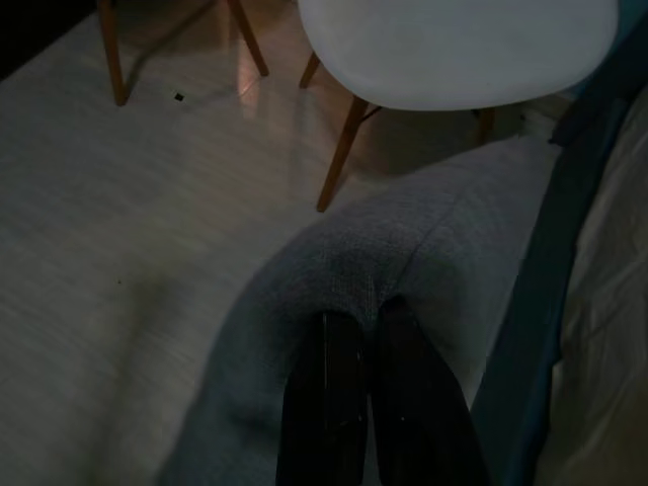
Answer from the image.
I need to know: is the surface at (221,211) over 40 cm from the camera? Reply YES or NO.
YES
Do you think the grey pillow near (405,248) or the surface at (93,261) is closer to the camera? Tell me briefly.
The grey pillow near (405,248) is closer to the camera.
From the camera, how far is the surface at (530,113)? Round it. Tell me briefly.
About 98 cm.
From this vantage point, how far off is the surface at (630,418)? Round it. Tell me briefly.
About 41 cm.
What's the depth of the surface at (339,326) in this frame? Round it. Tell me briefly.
It's 9 cm away.
